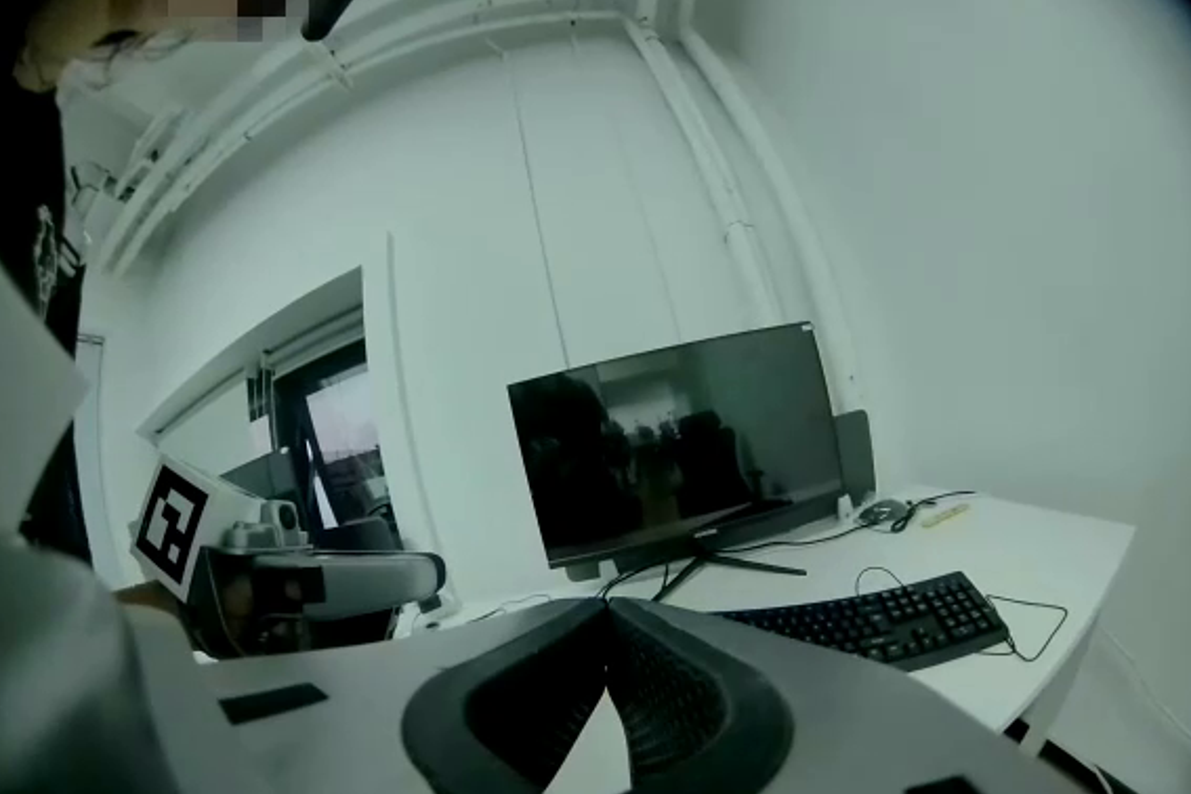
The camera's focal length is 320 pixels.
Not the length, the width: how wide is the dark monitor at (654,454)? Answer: Approx. 379 mm.
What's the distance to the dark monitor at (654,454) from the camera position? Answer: Approx. 585 mm.
